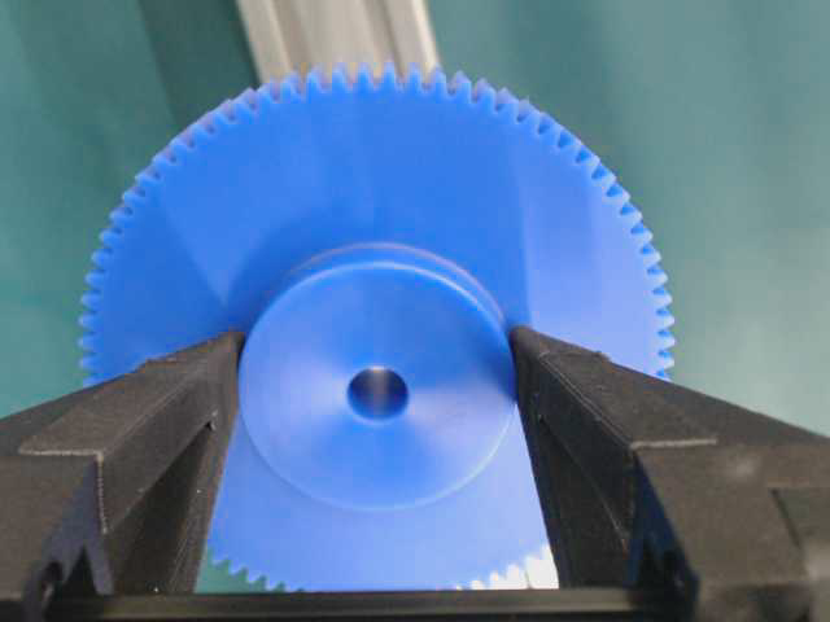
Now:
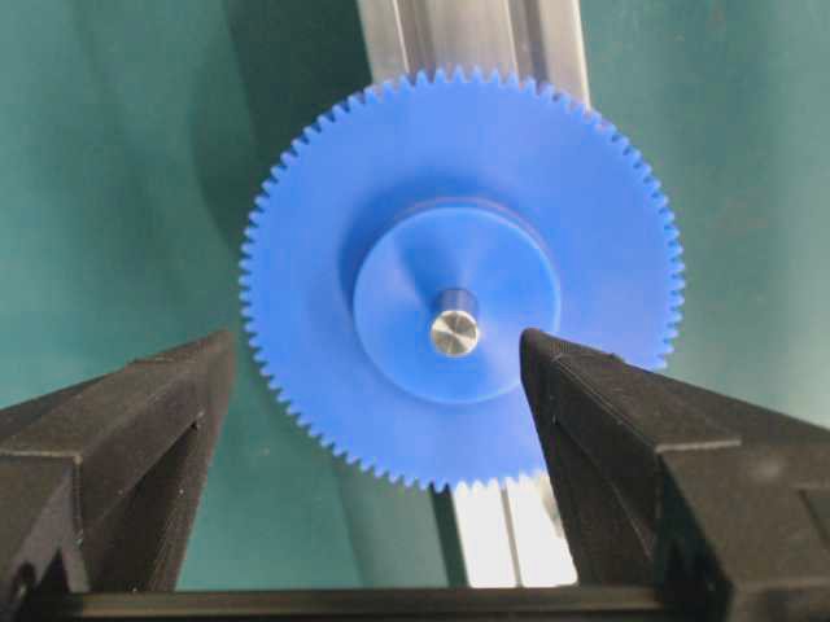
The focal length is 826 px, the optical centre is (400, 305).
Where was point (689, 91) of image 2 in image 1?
[528, 40]
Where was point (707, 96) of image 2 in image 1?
[544, 44]
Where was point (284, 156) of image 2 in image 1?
moved
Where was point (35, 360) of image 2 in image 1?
out of view
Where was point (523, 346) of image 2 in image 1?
on the gripper
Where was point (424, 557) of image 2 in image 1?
hidden
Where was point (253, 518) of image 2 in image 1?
hidden
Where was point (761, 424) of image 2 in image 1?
on the gripper
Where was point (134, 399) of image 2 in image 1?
on the gripper
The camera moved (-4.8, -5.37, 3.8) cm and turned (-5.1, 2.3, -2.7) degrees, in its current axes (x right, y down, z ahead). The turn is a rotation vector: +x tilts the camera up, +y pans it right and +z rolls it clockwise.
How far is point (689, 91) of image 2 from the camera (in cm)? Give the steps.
Match in image 1: (528, 40)
Lens distortion: small
Corrected for the turn = (528, 40) rotated by (5.1, -2.3, 2.7) degrees = (512, -36)
Shift in x = 512 - 689 = -177 px
Pixels from centre = 512 - 400 = 112 px
Depth = (focal length · move right - pixels from centre · move ahead) / shift = (826 · (-4.8) - 112 · 3.8) / (-177) = (-3964.8 - 425.6) / (-177) = -4390.4 / (-177) = 24.8 cm
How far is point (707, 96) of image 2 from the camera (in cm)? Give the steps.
Match in image 1: (544, 44)
Lens distortion: small
Corrected for the turn = (544, 44) rotated by (5.1, -2.3, 2.7) degrees = (528, -31)
Shift in x = 528 - 707 = -179 px
Pixels from centre = 528 - 400 = 128 px
Depth = (focal length · move right - pixels from centre · move ahead) / shift = (826 · (-4.8) - 128 · 3.8) / (-179) = (-3964.8 - 486.4) / (-179) = -4451.2 / (-179) = 24.9 cm
